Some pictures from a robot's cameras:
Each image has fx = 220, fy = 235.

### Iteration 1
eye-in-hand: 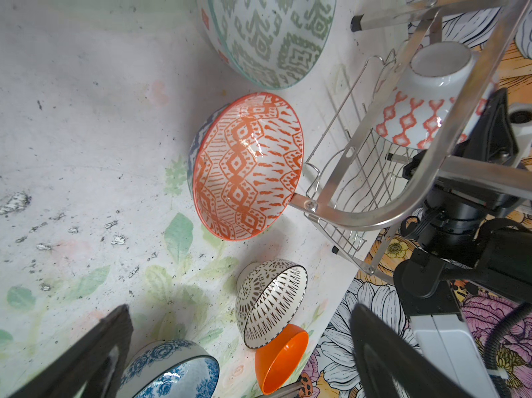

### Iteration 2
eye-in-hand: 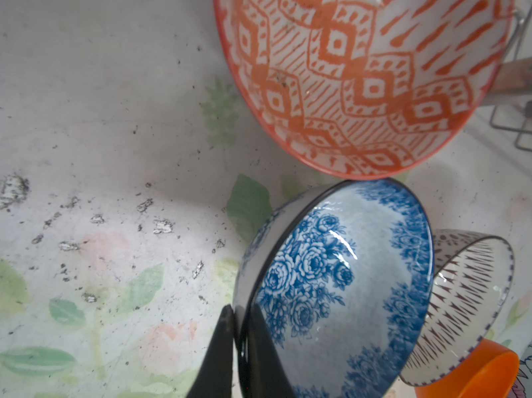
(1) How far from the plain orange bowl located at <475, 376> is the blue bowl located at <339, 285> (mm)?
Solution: 187 mm
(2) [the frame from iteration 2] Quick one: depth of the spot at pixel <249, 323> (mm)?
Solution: 79 mm
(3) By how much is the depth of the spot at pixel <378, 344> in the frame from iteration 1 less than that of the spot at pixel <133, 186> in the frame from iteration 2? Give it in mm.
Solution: 29 mm
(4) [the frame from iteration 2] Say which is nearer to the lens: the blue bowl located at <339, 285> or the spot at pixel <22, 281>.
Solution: the spot at pixel <22, 281>
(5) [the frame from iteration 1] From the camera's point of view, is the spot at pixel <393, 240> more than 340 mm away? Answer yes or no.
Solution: yes
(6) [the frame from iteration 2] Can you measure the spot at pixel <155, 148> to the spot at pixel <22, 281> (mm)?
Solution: 94 mm
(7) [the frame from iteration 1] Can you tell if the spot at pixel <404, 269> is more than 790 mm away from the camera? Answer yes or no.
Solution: no
